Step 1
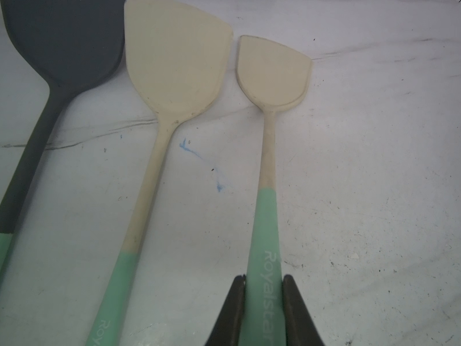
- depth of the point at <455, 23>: 30 centimeters.
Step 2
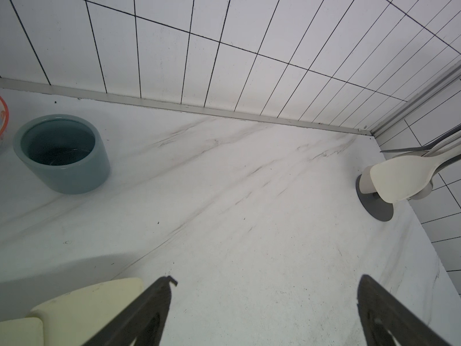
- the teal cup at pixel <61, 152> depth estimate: 31 centimeters.
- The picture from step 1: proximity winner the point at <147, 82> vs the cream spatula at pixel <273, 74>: The point at <147, 82>.
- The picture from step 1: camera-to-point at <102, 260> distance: 17 centimeters.
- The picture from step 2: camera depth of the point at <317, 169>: 49 centimeters.
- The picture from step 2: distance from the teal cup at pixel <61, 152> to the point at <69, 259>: 14 centimeters.
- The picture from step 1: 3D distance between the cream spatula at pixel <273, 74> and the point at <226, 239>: 18 centimeters.
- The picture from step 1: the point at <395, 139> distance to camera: 22 centimeters.
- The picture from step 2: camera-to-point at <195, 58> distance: 38 centimeters.
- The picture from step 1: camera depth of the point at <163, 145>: 19 centimeters.
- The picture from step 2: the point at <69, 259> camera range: 27 centimeters.
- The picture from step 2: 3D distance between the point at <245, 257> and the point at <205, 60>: 35 centimeters.
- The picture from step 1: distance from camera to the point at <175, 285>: 17 centimeters.
